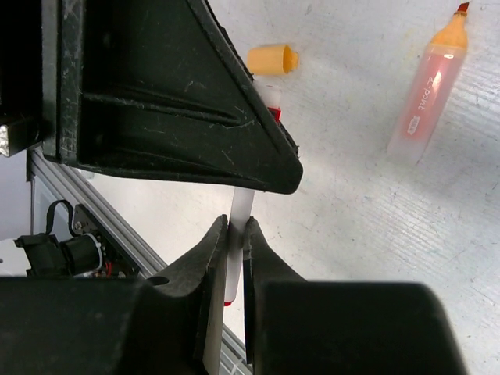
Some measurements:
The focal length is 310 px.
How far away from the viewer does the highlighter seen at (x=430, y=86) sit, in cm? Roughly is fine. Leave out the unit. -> 20
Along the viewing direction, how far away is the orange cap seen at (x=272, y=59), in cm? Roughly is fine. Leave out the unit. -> 26
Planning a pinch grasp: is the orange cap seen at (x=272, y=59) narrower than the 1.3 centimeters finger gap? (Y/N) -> N.
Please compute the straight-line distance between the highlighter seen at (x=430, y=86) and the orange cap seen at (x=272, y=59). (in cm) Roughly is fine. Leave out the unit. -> 12
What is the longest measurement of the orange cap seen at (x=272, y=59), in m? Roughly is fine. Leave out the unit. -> 0.05
